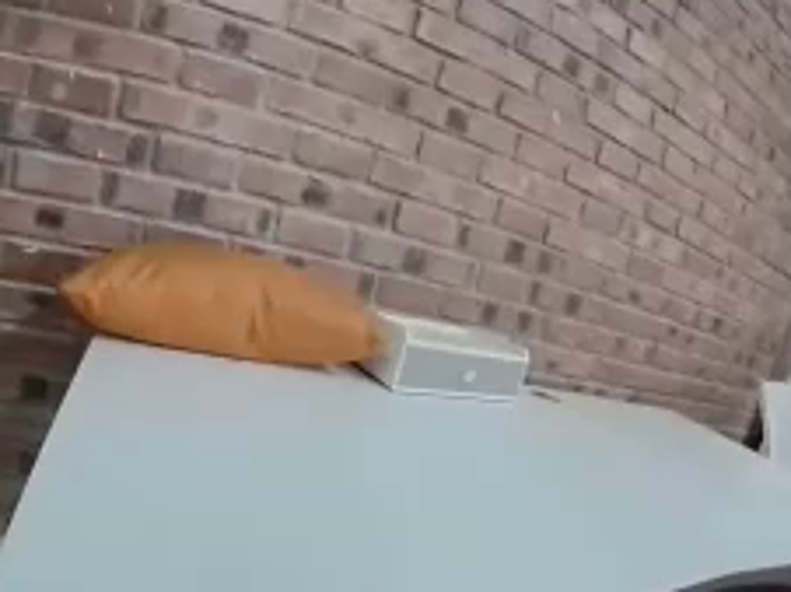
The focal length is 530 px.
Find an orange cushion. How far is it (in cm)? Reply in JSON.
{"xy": [173, 292], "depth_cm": 56.4}
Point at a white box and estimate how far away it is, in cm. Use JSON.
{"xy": [421, 355], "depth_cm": 69.4}
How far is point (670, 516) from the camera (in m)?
0.521
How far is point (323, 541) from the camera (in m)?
0.329
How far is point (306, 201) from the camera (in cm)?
75.4
